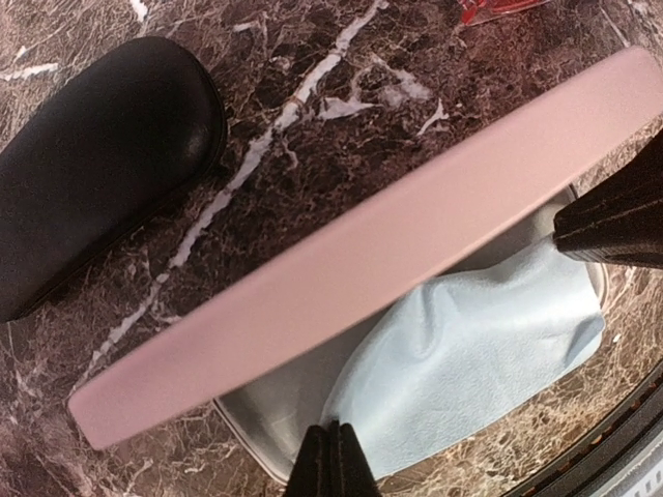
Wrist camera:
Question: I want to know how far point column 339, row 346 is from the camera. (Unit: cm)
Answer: It's 13.3 centimetres away.

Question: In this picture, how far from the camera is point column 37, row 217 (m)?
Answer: Close to 0.103 metres.

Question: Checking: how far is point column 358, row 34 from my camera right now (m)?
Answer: The depth is 0.124 metres.

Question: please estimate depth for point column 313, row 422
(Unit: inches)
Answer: Its depth is about 5.5 inches.

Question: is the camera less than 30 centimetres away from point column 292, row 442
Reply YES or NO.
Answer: YES.

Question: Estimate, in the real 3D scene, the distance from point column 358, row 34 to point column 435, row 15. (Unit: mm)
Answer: roughly 35 millimetres

